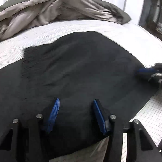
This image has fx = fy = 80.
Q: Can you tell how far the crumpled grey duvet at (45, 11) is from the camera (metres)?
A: Roughly 0.385 m.
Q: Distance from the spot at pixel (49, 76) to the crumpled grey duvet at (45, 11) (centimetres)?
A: Roughly 56.0 cm.
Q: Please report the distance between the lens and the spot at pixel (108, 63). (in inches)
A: Roughly 6.9 in.
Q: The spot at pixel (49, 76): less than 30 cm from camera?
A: Yes.
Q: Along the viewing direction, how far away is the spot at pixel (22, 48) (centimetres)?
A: Roughly 28.6 cm.
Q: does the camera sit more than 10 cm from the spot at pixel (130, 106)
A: Yes.
